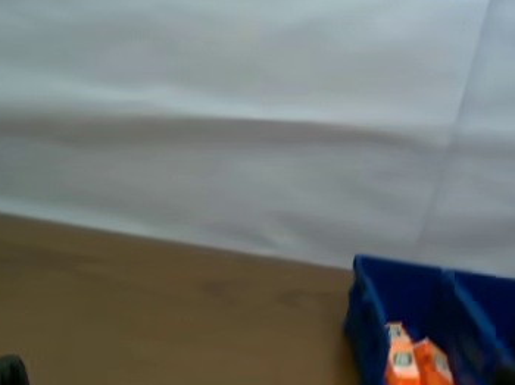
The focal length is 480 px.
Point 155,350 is 0.000 m above the tabletop.
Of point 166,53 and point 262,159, point 166,53 is higher.
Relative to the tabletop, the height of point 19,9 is 0.263 m.
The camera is 0.290 m above the tabletop.
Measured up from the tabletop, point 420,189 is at 0.131 m.
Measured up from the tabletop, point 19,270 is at 0.000 m.
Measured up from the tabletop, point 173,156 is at 0.119 m.
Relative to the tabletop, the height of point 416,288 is 0.059 m.
